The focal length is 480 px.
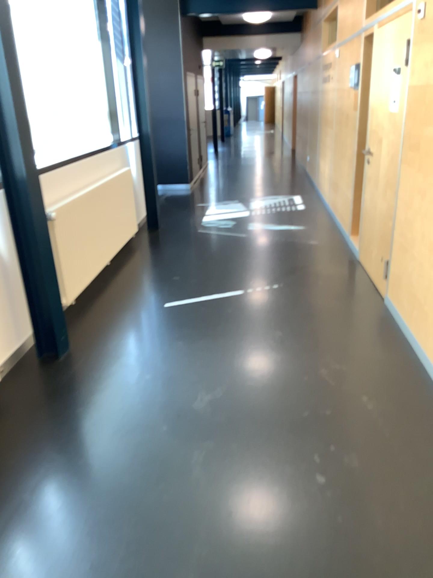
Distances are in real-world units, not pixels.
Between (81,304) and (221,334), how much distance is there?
4.22ft

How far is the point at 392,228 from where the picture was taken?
3.47 meters

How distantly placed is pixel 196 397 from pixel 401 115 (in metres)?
2.30

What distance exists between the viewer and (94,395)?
106 inches

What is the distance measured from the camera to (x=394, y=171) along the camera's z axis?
133 inches

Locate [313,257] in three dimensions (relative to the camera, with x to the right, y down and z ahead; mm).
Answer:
(982, -253, 4766)

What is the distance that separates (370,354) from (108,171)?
3249 mm

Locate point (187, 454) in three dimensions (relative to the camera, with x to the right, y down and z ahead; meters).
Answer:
(-0.13, 0.80, 2.22)

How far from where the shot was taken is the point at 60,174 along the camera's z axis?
3881 millimetres

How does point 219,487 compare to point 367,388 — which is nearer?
point 219,487

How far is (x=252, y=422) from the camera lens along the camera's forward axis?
2.42 m

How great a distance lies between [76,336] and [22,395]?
0.71 metres

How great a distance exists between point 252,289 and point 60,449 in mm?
2228

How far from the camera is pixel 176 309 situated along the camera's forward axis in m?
3.77

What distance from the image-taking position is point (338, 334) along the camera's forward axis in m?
3.28

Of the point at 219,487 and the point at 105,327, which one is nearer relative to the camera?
the point at 219,487

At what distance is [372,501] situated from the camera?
1.93 m

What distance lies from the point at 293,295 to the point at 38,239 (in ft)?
6.71

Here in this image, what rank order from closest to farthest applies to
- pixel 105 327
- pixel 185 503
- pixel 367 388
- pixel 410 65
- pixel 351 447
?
pixel 185 503
pixel 351 447
pixel 367 388
pixel 410 65
pixel 105 327

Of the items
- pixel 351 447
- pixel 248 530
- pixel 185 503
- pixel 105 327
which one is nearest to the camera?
pixel 248 530

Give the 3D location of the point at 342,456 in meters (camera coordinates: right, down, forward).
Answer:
(0.58, 0.79, 2.17)

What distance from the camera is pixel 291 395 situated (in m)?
2.64

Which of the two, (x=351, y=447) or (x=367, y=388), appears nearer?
(x=351, y=447)
